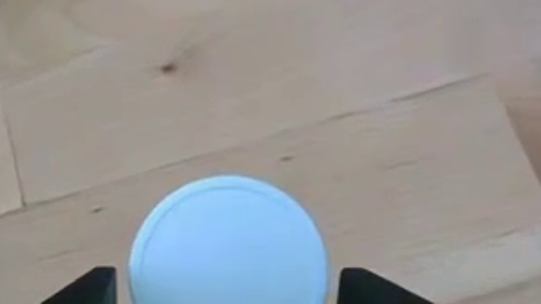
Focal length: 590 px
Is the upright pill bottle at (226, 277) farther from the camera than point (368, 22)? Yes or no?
no

